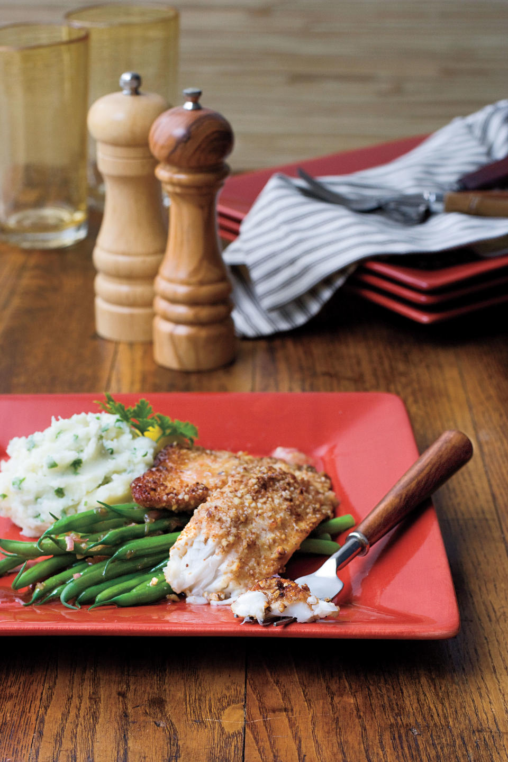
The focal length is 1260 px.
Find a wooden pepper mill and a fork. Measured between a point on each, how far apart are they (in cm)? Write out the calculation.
Wooden pepper mill: at (192, 239), depth ≈ 89.0 cm
Fork: at (393, 508), depth ≈ 67.4 cm
Difference in the image plane ≈ 20.6 cm
Depth difference = 89.0 − 67.4 = 21.6 cm
Straight-line distance = √(difference in the image plane² + depth difference²) = √(20.6² + 21.6²) = 29.8 cm
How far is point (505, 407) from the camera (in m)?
0.883
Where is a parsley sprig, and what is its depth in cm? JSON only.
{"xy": [149, 420], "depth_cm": 75.2}
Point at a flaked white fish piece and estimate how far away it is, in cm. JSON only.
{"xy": [282, 602], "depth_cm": 60.6}
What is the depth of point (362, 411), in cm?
79.5
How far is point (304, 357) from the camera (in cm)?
96.3
